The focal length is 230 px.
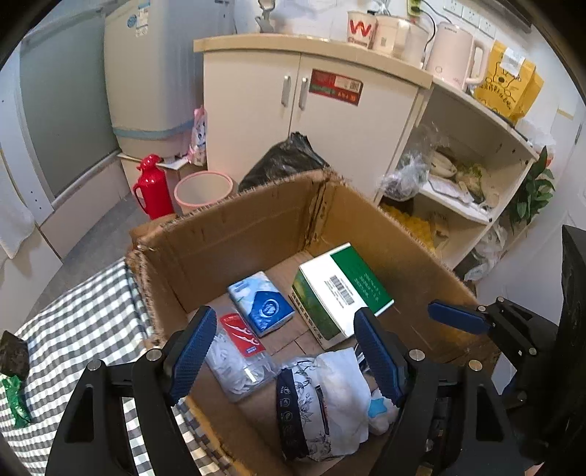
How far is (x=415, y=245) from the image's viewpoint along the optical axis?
0.197 m

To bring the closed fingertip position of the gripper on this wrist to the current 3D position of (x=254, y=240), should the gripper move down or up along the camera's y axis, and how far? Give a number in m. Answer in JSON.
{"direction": "up", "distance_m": 0.048}

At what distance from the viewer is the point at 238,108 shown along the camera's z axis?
642 mm

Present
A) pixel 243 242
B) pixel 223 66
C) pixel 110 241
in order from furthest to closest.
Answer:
1. pixel 110 241
2. pixel 223 66
3. pixel 243 242

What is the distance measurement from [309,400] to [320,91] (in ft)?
2.263

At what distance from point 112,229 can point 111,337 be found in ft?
3.366

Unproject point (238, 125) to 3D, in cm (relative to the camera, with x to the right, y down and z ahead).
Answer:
(-15.8, -44.0, 68.9)

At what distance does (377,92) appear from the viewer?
456mm

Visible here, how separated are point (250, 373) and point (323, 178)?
0.220 metres

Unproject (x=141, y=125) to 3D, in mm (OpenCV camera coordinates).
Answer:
(-582, -515, 678)

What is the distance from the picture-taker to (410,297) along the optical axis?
0.738 feet

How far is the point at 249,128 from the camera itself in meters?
0.689

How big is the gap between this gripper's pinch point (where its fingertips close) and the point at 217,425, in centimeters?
8.2

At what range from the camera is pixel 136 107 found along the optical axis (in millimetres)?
622

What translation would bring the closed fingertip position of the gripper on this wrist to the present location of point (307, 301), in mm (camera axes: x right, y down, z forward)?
(27, 22, 119)

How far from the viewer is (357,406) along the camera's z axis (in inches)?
6.62

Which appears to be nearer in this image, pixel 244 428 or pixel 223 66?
pixel 244 428

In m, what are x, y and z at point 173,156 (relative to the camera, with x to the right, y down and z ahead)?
(-0.469, -0.403, 0.813)

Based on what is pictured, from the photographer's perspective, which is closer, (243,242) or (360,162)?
(243,242)

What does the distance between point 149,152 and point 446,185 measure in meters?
1.201

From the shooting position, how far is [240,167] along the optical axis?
2.707 ft

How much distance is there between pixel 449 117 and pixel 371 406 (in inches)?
42.74

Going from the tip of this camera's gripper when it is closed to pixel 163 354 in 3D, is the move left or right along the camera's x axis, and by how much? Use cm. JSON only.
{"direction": "left", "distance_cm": 4.7}

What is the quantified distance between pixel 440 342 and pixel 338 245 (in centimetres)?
18.4

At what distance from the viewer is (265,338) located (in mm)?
264

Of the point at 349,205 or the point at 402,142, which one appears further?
the point at 402,142

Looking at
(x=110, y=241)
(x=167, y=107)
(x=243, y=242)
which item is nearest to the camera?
(x=243, y=242)
